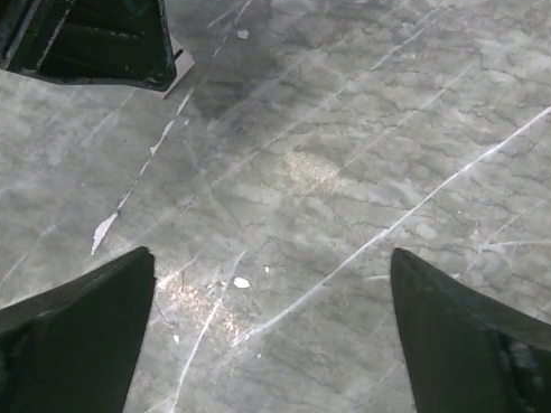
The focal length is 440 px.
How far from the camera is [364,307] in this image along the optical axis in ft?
0.721

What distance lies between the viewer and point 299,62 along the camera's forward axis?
0.811 feet

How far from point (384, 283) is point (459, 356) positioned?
0.131 metres

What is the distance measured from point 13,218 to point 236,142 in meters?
0.144

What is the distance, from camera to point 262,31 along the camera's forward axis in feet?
0.835

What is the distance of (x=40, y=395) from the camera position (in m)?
0.084

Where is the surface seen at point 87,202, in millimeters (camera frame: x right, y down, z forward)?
(-109, -3, 259)

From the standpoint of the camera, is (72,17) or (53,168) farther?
(53,168)

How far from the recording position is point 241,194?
0.241m

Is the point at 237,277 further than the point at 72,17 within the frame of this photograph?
Yes

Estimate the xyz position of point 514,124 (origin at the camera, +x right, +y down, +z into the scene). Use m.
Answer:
(0.122, -0.042, 0.219)

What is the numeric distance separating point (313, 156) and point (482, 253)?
9.8 cm

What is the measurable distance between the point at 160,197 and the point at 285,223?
73 millimetres

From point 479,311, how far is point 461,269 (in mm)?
134

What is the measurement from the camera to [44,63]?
6.42 inches

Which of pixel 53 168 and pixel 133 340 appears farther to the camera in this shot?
pixel 53 168

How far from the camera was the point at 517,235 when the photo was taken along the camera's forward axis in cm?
21.1

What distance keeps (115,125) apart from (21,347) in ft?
0.672

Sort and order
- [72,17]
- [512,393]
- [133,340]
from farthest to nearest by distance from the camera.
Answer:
[72,17], [133,340], [512,393]

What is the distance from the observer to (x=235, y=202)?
24.1cm

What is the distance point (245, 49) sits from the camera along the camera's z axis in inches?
10.03

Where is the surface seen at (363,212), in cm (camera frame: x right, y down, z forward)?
(4.6, 0.3, 22.7)

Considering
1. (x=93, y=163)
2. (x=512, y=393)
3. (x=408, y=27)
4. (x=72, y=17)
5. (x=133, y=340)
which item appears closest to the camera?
(x=512, y=393)
